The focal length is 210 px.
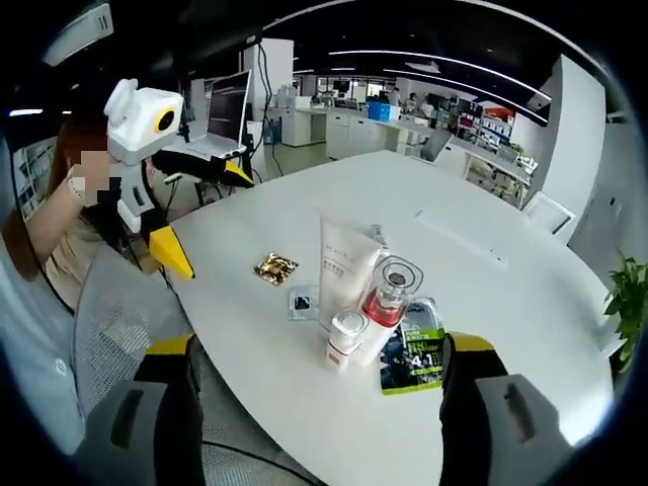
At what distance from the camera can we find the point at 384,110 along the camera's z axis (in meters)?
2.29

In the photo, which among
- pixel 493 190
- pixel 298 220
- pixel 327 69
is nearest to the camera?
pixel 298 220

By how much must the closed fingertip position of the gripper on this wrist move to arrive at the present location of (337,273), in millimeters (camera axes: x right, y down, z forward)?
(4, -27, 66)

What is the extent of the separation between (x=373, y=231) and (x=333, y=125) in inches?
111.09

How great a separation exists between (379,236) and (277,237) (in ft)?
0.69

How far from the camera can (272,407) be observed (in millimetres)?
198

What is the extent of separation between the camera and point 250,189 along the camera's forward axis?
2.069 ft

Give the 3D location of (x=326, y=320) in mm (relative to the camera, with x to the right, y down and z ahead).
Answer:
(6, 92, 241)

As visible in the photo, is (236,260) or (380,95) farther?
(380,95)

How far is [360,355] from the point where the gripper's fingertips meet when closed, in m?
0.13

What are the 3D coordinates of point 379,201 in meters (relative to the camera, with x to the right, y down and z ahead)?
(0.167, -0.118, 0.594)

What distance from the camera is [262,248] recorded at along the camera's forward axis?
42.1 cm

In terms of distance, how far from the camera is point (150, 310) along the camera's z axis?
0.24m

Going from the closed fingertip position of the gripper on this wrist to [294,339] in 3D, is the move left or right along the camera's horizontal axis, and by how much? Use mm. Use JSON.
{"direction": "left", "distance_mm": 49}

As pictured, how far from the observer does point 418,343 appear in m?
0.27

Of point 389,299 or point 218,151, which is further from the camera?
point 218,151

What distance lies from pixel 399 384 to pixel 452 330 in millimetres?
133

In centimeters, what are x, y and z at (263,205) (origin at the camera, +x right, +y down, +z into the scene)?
(-15.5, -10.2, 55.7)

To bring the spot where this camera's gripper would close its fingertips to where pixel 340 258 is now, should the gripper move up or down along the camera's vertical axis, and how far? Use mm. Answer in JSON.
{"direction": "up", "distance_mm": 42}

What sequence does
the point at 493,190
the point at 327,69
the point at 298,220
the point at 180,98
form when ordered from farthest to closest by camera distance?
1. the point at 327,69
2. the point at 493,190
3. the point at 298,220
4. the point at 180,98

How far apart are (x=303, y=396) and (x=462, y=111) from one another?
5.19 meters

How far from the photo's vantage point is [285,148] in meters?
3.37

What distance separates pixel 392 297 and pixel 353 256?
47mm

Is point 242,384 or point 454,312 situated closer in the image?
point 242,384

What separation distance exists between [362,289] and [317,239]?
0.891 ft

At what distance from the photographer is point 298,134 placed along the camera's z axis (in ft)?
10.68

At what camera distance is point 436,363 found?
0.778 feet
